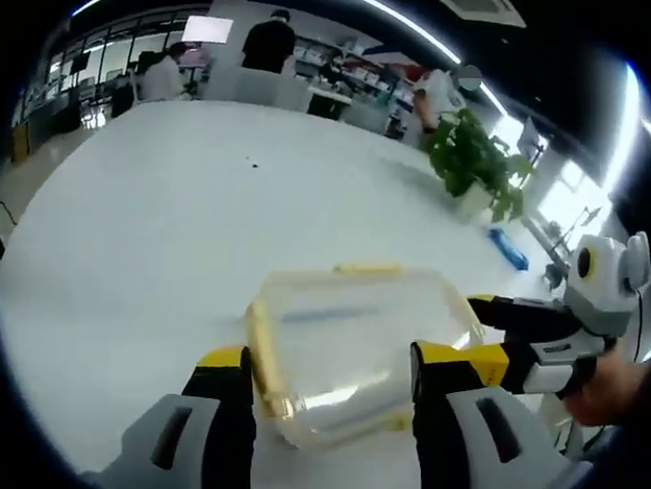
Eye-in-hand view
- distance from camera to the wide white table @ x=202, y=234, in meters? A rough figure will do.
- That's 0.22m.
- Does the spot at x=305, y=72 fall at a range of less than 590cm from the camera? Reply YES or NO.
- YES
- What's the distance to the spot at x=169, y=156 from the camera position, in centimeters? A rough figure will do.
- Estimated at 30cm.
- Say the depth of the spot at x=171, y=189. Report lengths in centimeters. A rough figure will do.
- It's about 25cm away.
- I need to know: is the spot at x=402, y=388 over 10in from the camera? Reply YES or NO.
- NO
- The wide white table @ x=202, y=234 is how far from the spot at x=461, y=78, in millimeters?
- roughly 1761mm
